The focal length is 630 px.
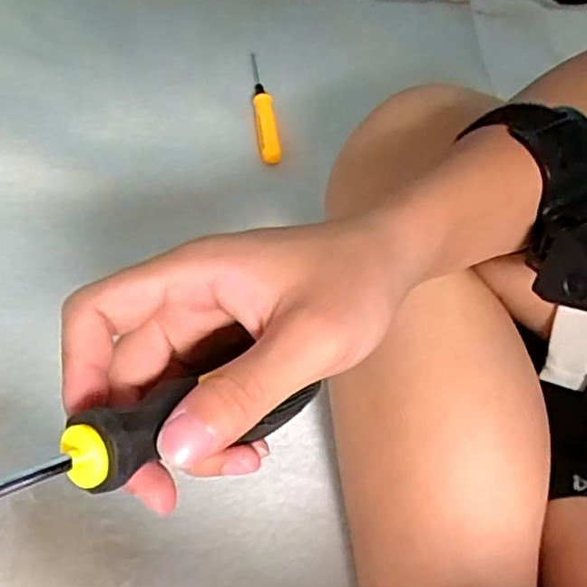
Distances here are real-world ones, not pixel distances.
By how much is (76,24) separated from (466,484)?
505 mm

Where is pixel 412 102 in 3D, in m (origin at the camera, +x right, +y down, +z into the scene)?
(0.071, -0.114, 0.378)

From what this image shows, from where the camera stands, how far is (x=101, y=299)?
19.6 centimetres

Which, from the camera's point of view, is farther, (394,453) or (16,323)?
(16,323)

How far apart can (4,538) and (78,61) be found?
0.395m

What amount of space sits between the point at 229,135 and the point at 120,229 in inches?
5.23

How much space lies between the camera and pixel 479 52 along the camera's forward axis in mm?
610

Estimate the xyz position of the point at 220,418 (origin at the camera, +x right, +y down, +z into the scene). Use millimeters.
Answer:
(-22, 37, 186)

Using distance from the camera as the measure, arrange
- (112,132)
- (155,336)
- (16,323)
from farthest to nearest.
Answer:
(112,132) → (16,323) → (155,336)

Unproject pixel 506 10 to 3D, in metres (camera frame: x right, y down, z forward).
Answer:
(0.209, -0.278, 0.623)

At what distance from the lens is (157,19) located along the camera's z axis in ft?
1.901

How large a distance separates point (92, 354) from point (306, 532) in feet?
0.686

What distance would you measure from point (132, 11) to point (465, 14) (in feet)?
1.039

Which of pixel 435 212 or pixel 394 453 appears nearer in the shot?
pixel 435 212

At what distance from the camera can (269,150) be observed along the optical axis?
495mm

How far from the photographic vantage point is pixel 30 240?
44.2 cm

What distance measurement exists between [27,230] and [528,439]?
35.1cm

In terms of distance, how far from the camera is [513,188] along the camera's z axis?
27.3 cm

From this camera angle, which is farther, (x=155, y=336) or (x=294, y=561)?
(x=294, y=561)

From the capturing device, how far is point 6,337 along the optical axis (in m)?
0.398

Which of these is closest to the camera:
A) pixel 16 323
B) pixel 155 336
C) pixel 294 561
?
pixel 155 336

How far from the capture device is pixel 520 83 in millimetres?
628

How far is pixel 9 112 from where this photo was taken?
50.6cm
